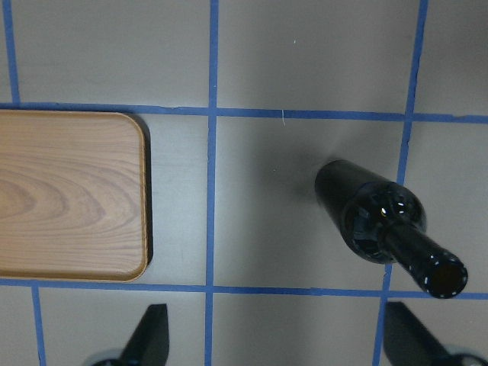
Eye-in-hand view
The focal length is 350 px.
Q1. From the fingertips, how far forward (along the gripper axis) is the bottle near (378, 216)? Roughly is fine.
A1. About 13 cm along the axis.

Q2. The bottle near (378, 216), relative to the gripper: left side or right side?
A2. It's right for the bottle near (378, 216).

